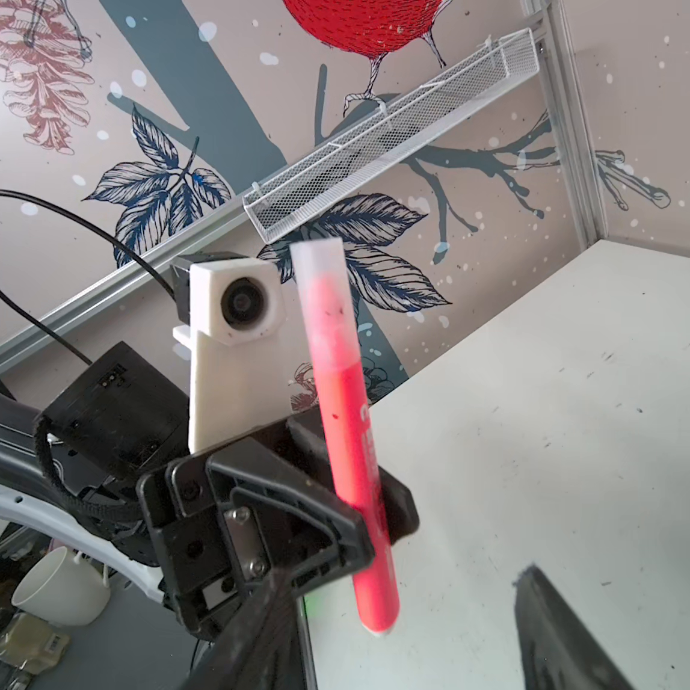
Question: From fingertips to the pink pen at pixel <320, 261>, what's the distance? Use a full sentence.
Answer: The gap between the jaw tips and the pink pen at pixel <320, 261> is about 80 millimetres.

